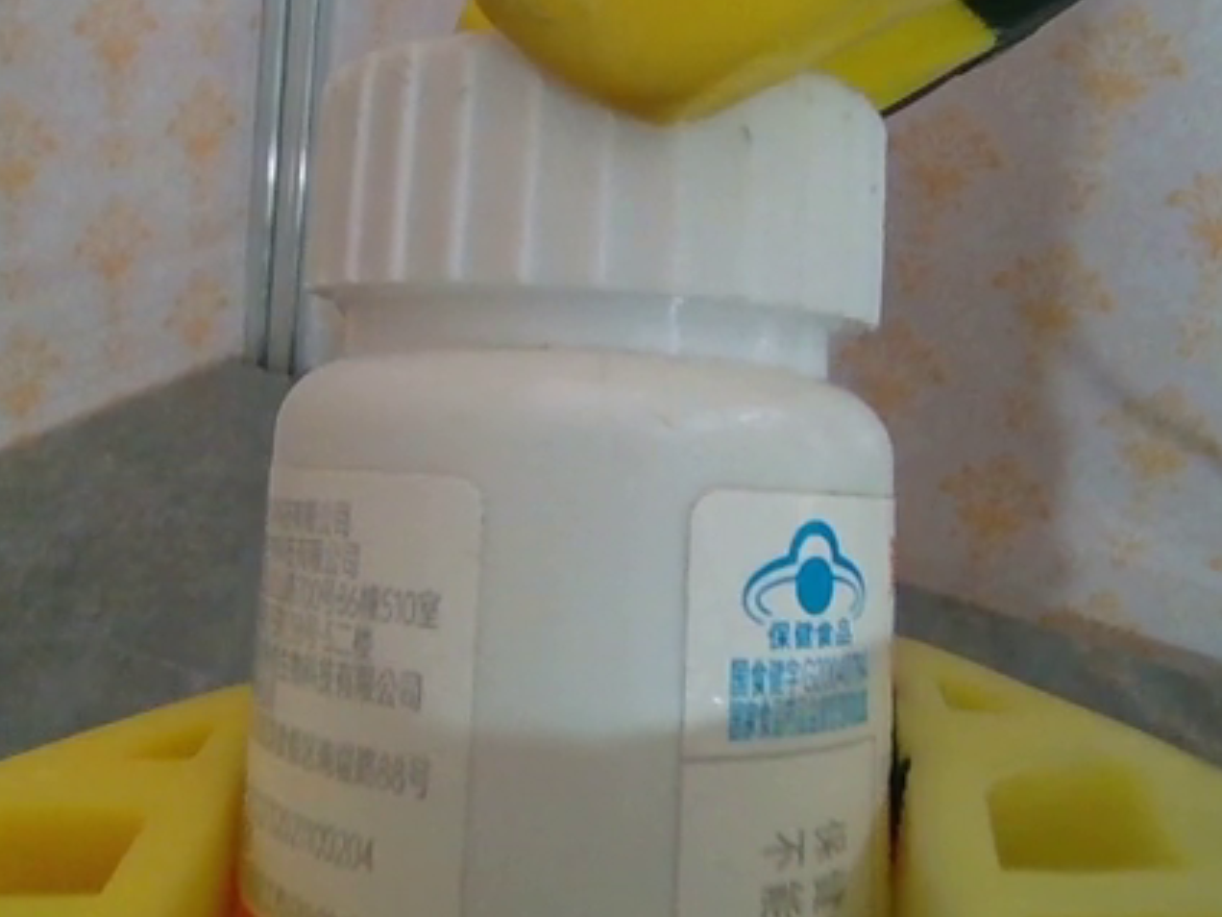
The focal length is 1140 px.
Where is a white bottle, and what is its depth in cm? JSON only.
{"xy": [574, 719], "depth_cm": 5.9}
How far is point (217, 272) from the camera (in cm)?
75.5
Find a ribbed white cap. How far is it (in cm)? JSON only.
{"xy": [465, 171], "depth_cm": 6.6}
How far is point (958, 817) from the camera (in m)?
0.063
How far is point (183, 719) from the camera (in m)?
0.080
